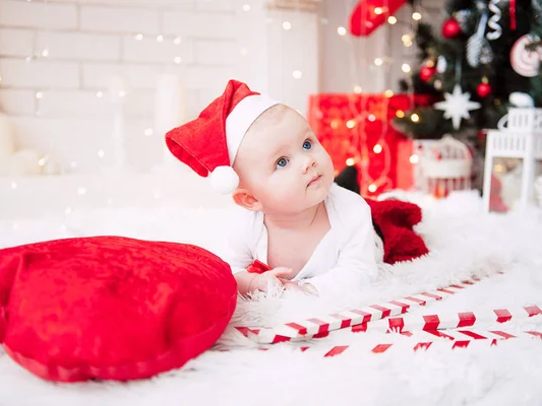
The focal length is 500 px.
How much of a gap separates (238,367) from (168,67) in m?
1.78

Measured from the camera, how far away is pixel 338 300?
79cm

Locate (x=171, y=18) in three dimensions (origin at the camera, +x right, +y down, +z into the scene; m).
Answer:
(-0.41, -0.77, 2.10)

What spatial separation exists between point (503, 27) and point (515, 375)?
1597mm

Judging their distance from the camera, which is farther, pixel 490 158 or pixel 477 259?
pixel 490 158

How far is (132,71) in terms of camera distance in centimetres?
212

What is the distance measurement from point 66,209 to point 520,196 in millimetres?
1595

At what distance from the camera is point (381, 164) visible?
2.18 metres

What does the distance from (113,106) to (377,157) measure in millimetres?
1133

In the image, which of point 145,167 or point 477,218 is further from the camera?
point 145,167

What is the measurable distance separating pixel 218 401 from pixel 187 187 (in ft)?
4.73

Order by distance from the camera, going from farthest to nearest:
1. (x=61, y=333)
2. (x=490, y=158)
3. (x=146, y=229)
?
(x=490, y=158) → (x=146, y=229) → (x=61, y=333)

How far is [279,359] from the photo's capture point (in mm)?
618

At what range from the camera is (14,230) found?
4.23ft

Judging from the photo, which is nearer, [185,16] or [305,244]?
[305,244]

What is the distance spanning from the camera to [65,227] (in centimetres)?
130

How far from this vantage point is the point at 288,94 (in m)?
2.16

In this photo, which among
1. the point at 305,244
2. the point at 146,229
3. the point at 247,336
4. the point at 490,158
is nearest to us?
the point at 247,336

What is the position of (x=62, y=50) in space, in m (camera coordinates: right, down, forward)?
(-0.82, -0.60, 2.00)

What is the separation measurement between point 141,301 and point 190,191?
1358mm

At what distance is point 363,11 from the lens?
2.13 m

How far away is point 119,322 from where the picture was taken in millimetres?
561

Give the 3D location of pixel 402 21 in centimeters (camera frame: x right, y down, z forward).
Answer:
(62, -85, 234)
